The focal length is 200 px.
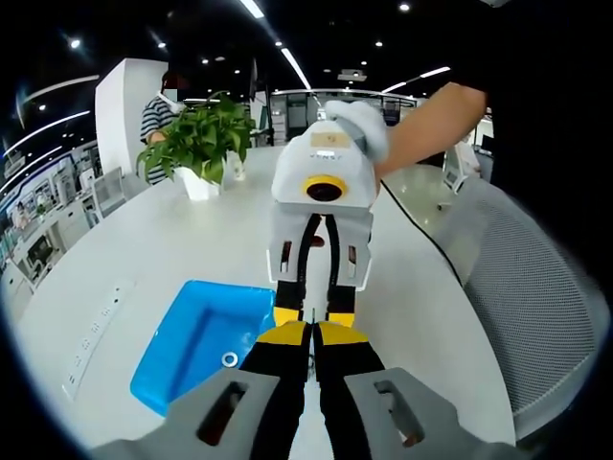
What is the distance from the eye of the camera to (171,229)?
17.13 inches

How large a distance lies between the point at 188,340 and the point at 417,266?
13.95 inches

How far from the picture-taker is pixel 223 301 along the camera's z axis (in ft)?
0.731

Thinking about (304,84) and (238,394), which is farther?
(304,84)

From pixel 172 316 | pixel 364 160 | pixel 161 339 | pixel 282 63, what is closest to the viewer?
pixel 364 160

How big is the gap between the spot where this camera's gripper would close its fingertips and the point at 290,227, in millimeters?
84

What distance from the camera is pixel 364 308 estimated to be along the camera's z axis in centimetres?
24.3

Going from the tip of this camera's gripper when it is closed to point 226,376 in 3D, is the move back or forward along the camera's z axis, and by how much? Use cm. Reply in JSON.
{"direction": "back", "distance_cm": 6.5}

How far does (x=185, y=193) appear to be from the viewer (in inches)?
27.04

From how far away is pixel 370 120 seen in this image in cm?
12.0

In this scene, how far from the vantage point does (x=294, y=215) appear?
0.562 feet

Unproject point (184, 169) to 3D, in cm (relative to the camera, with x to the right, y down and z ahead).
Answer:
(-39.6, -19.3, 52.5)

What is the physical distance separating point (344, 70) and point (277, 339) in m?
5.913

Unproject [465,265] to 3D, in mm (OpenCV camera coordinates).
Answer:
(276, 63, 278)

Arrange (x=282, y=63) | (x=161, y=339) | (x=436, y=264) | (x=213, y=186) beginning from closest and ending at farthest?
(x=161, y=339) < (x=436, y=264) < (x=213, y=186) < (x=282, y=63)

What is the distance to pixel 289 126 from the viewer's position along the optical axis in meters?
5.743

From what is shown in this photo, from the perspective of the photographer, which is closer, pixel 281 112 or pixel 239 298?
pixel 239 298

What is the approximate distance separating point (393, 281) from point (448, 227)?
0.599 ft

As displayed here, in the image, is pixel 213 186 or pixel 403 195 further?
pixel 403 195

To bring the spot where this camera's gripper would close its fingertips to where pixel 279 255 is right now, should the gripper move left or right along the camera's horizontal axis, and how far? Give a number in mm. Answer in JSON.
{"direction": "left", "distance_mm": 29}

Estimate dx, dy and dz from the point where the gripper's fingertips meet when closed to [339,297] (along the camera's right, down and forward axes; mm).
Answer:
(19, -6, 35)

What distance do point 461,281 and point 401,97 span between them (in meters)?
6.440

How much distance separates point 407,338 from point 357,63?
5.558 meters

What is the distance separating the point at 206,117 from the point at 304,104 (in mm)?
5994

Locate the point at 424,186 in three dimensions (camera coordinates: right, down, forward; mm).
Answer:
(2000, -774, 3085)

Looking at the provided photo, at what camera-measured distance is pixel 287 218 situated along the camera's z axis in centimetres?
17.1

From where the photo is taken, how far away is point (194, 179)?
0.556 meters
